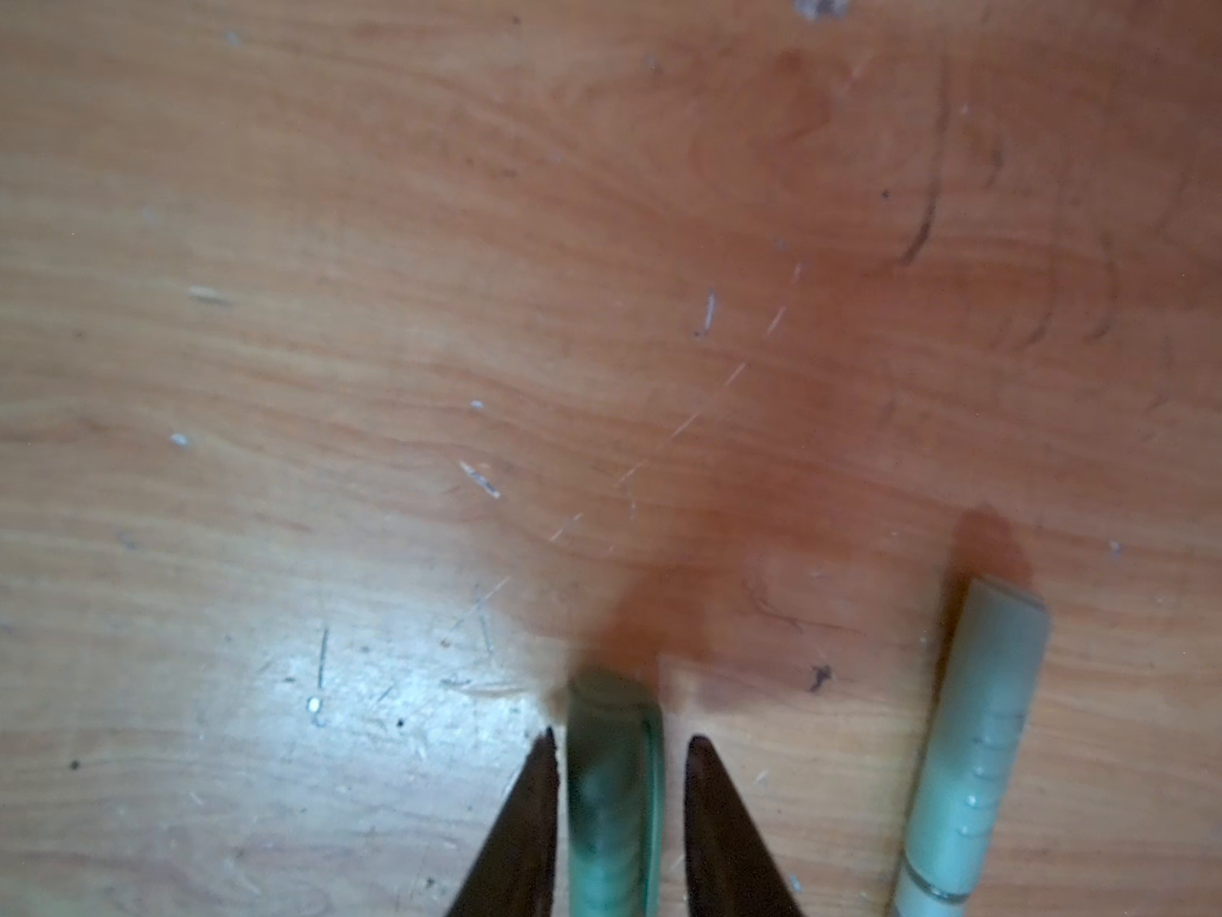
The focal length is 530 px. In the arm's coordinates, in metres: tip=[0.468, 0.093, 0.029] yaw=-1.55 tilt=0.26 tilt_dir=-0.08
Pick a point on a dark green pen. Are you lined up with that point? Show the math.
Dark green pen: at (609, 829)
Going straight down, the gripper lands at: (625, 771)
Error right in the picture ≈ -0.003 m
Error up in the picture ≈ -0.008 m
Picture right, in the arm's axes = (cos(yaw), sin(yaw)) = (cos(-1.55), sin(-1.55)) = (0.021, -1.000)
Picture up, in the arm's axes = (-sin(yaw), cos(yaw)) = (1.000, 0.021)
Move = error right * picture right + error up * picture up = -0.003 * (0.021, -1.000) + (-0.008) * (1.000, 0.021) = (-0.008, 0.003) m
Goal = tip + move = (0.468, 0.093) + (-0.008, 0.003) = (0.460, 0.096) m
Length of the move = sqrt((-0.008)^2 + 0.003^2) = 0.009 m
Lined up (within 0.02 m)? 0.009 < 0.02, so yes
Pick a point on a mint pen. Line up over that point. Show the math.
Mint pen: at (967, 760)
Going straight down, the gripper lands at: (625, 771)
Error right in the picture ≈ 0.062 m
Error up in the picture ≈ 0.002 m
Picture right, in the arm's axes = (cos(yaw), sin(yaw)) = (cos(-1.55), sin(-1.55)) = (0.021, -1.000)
Picture up, in the arm's axes = (-sin(yaw), cos(yaw)) = (1.000, 0.021)
Move = error right * picture right + error up * picture up = 0.062 * (0.021, -1.000) + 0.002 * (1.000, 0.021) = (0.003, -0.062) m
Goal = tip + move = (0.468, 0.093) + (0.003, -0.062) = (0.471, 0.031) m
Length of the move = sqrt(0.003^2 + (-0.062)^2) = 0.062 m
Lined up already (within 0.02 m)? 0.062 >= 0.02, so no
